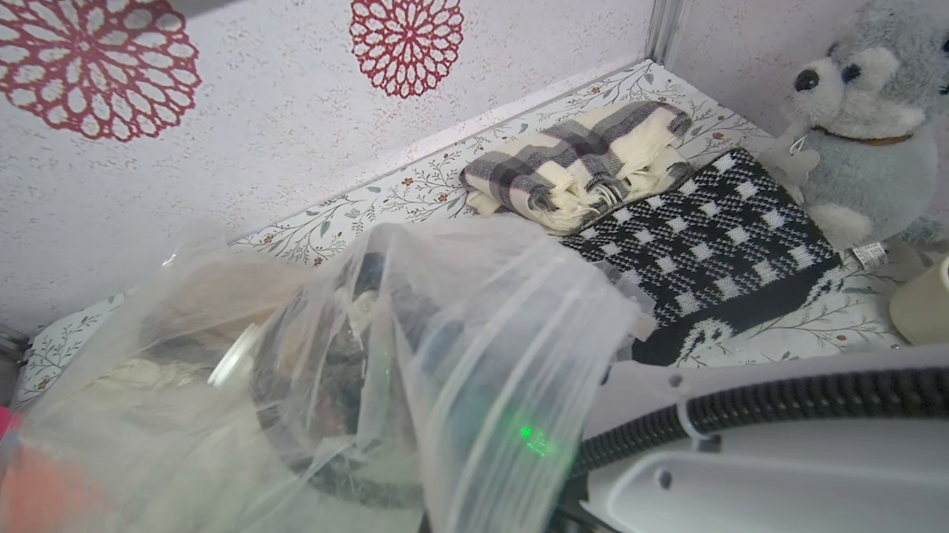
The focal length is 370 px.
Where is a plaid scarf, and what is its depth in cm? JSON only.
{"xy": [580, 167], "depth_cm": 47.1}
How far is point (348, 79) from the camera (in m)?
0.537
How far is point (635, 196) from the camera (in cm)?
46.7
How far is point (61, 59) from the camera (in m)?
0.403
